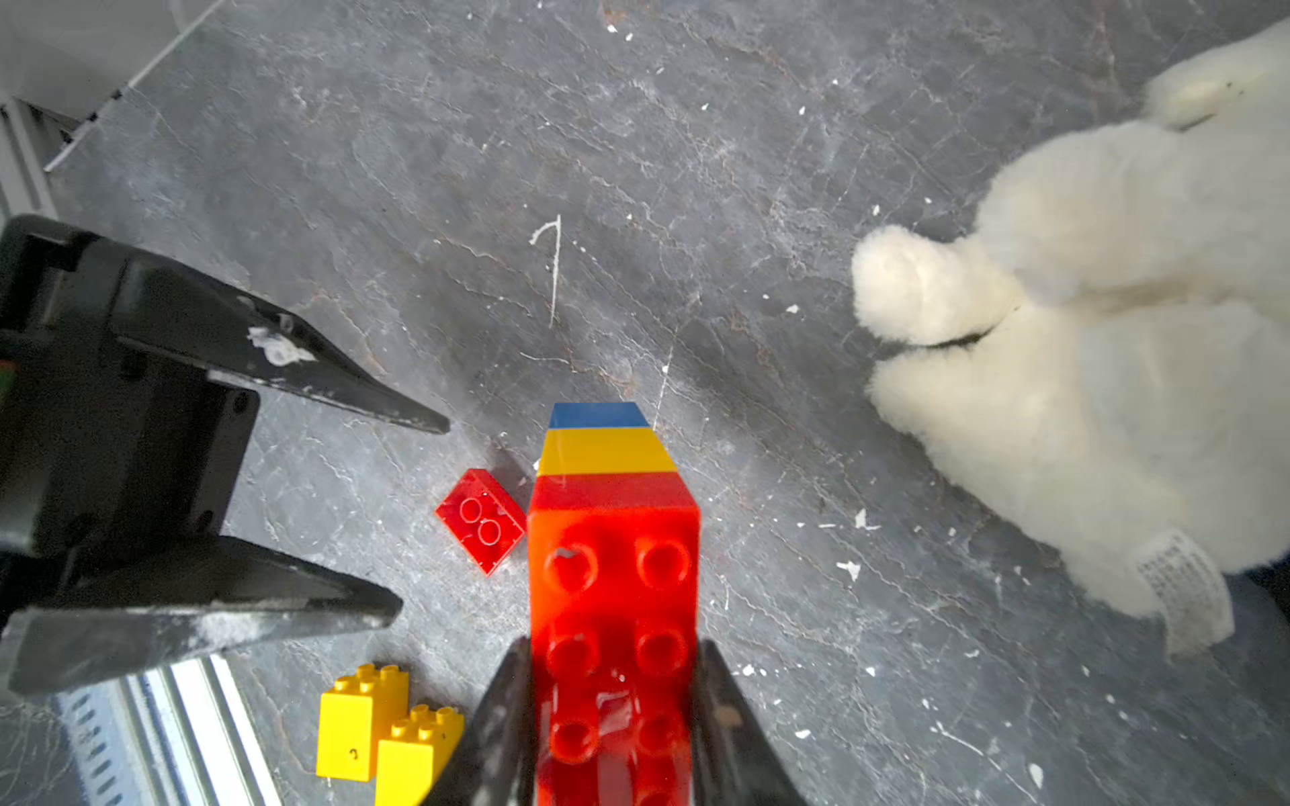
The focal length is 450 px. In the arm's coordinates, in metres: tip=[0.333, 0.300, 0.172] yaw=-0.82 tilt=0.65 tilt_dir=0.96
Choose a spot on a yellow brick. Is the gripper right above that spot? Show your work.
Yellow brick: at (365, 703)
Going straight down, the gripper lands at: (624, 661)
Offset right in the picture ≈ -0.160 m
Offset up in the picture ≈ -0.073 m
Picture right, in the arm's axes = (cos(yaw), sin(yaw)) = (cos(-0.82), sin(-0.82)) = (0.682, -0.731)
Picture up, in the arm's axes = (-sin(yaw), cos(yaw)) = (0.731, 0.682)
Move = offset right * picture right + offset up * picture up = -0.160 * (0.682, -0.731) + (-0.073) * (0.731, 0.682) = (-0.162, 0.067) m
Target = tip + move = (0.333, 0.300) + (-0.162, 0.067) = (0.171, 0.367) m
Distance to move = sqrt((-0.162)^2 + 0.067^2) = 0.175 m
Lined up (within 0.02 m)? 0.175 >= 0.02, so no
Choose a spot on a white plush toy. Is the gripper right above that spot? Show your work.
White plush toy: at (1108, 418)
Going straight down, the gripper lands at: (624, 661)
Offset right in the picture ≈ 0.131 m
Offset up in the picture ≈ 0.053 m
Picture right, in the arm's axes = (cos(yaw), sin(yaw)) = (cos(-0.82), sin(-0.82)) = (0.682, -0.731)
Picture up, in the arm's axes = (-sin(yaw), cos(yaw)) = (0.731, 0.682)
Move = offset right * picture right + offset up * picture up = 0.131 * (0.682, -0.731) + 0.053 * (0.731, 0.682) = (0.128, -0.060) m
Target = tip + move = (0.333, 0.300) + (0.128, -0.060) = (0.461, 0.240) m
Distance to move = sqrt(0.128^2 + (-0.060)^2) = 0.141 m
Lined up (within 0.02 m)? 0.141 >= 0.02, so no
